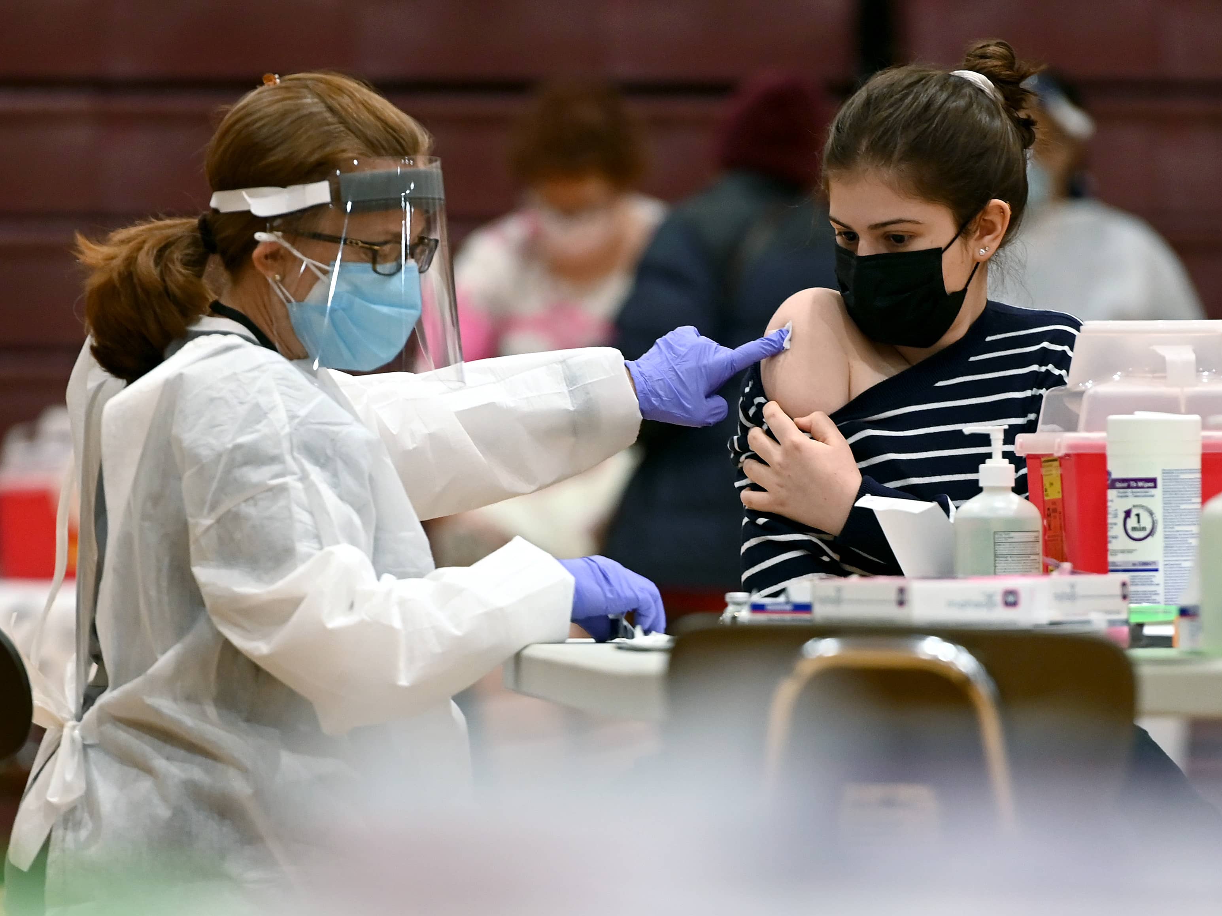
1. how big is the disinfectant wipes canister at [1153, 502] lengthwise
Options: 0.79 meters | 0.47 meters | 0.17 meters | 0.28 meters
0.17 meters
2. how big is the syringe box at [971, 599] lengthwise
Options: 0.03 meters | 0.05 meters | 0.12 meters | 0.26 meters
0.26 meters
3. I'm trying to tell which is farther from the camera, the syringe box at [971, 599] or the purple nitrile glove at [693, 374].
Options: the syringe box | the purple nitrile glove
the purple nitrile glove
4. I'd like the distance from the camera to the disinfectant wipes canister at [1153, 502].
Options: 7.31 meters | 2.24 meters | 1.24 meters | 4.05 meters
2.24 meters
5. Looking at the picture, what's the actual width of the disinfectant wipes canister at [1153, 502]?
Options: 0.08 meters | 0.16 meters | 0.58 meters | 0.30 meters
0.08 meters
6. Before I pick it up, is the purple nitrile glove at [693, 374] wider than 0.25 meters?
Options: Yes | No
No
7. Can you tell how far the clear plastic container at [1154, 374] is from the camera?
Options: 0.24 meters | 1.14 meters | 0.52 meters | 2.46 meters
2.46 meters
